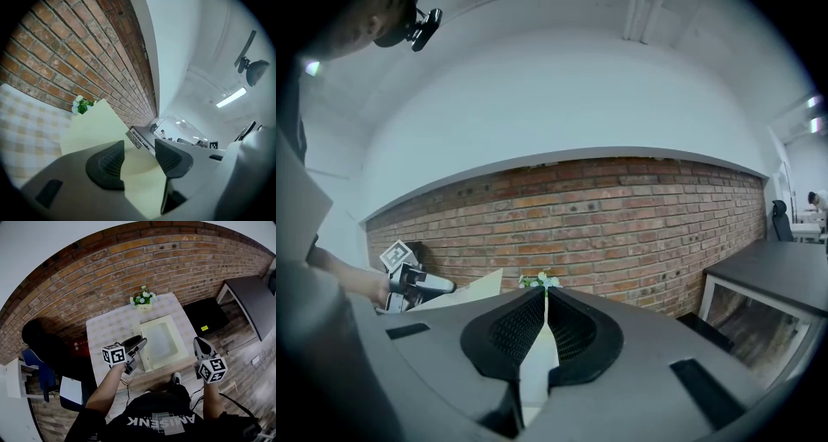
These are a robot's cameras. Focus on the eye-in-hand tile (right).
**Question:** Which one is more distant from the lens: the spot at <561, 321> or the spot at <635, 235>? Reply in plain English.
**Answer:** I'd go with the spot at <635, 235>.

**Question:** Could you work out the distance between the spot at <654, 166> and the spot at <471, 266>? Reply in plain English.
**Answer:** Estimated: 1165 millimeters.

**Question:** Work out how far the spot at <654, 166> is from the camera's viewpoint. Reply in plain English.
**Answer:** Maybe 566 millimeters.

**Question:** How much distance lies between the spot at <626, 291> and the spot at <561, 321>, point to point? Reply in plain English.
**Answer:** They're about 681 millimeters apart.

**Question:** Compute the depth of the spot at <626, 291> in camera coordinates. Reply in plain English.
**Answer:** Approximately 565 millimeters.

